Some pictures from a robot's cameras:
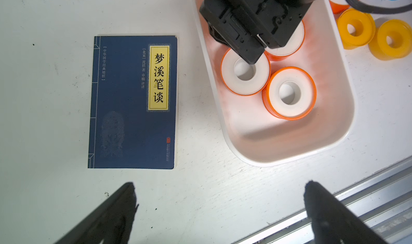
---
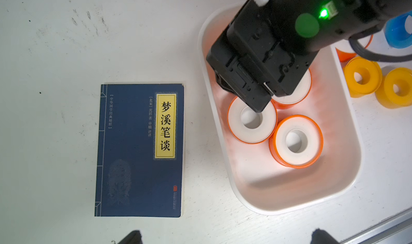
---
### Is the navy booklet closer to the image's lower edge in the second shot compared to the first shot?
yes

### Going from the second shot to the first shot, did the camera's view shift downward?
yes

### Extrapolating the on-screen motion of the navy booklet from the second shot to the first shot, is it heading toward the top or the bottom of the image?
the top

